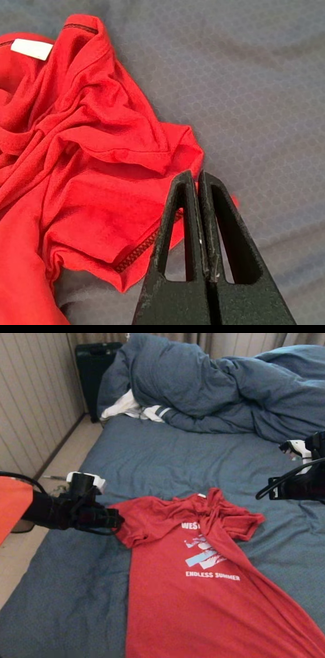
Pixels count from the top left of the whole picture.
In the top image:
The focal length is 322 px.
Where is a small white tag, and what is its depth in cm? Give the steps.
Position in the image: (31, 49)
Endpoints: (13, 42), (49, 53)
Apparent size = sqrt((49 - 13)**2 + (53 - 42)**2) = 38 px
Real size ~ 3.1 cm
Distance from the camera = focal length * real size / apparent size = 322 * 3.1 / 38 = 26.3 cm
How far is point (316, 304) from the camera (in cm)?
24.7
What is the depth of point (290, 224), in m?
0.252
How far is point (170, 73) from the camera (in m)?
0.268
